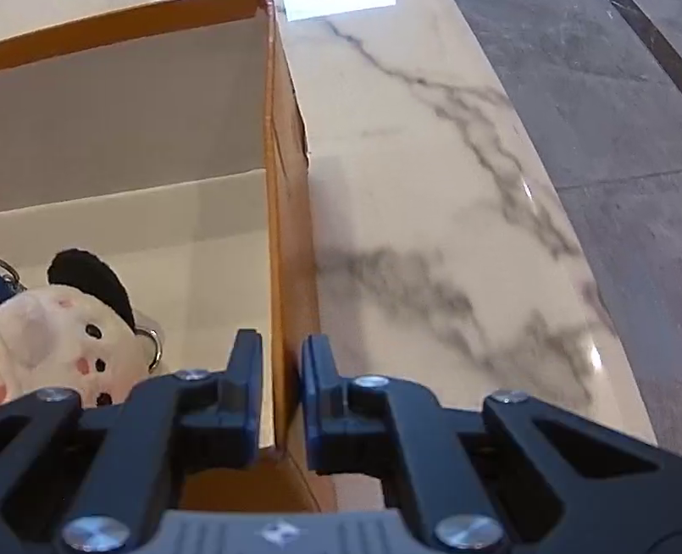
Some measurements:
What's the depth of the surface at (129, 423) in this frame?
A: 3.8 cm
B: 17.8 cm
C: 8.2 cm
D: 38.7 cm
C

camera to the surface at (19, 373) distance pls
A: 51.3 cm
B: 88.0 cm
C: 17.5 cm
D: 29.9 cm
C

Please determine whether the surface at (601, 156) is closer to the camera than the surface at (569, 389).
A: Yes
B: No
B

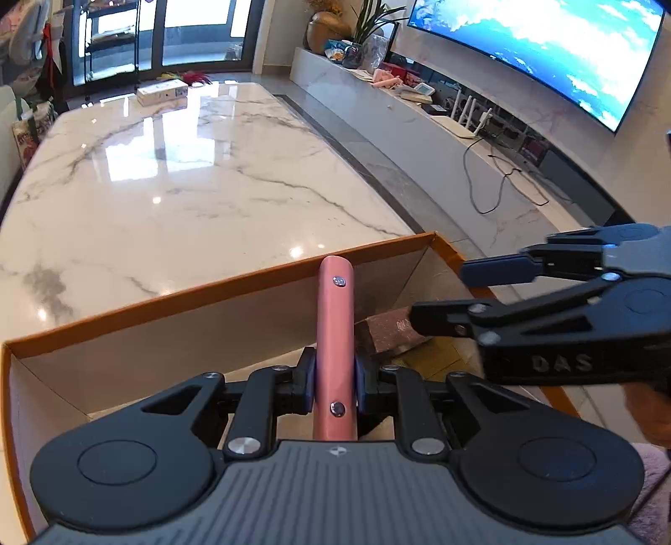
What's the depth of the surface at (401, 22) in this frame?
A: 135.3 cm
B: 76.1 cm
A

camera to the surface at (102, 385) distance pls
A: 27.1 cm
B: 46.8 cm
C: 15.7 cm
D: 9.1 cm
C

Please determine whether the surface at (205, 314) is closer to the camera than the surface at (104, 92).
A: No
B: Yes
B

